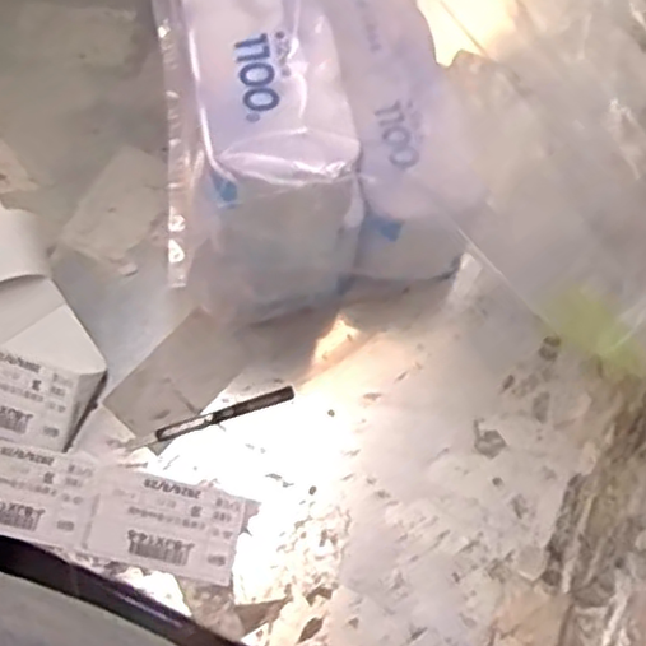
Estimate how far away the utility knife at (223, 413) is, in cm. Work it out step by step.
Opposite edges: (154, 438), (294, 391)
Physical size parallel to the image plane ≈ 13.4 cm
Size in pixels = √((294 - 154)² + (438 - 391)²) = 148 px
Focal length ≈ 850 px
Depth = focal length · physical size / size in pixels = 850 · 13.4 / 148 = 77.0 cm
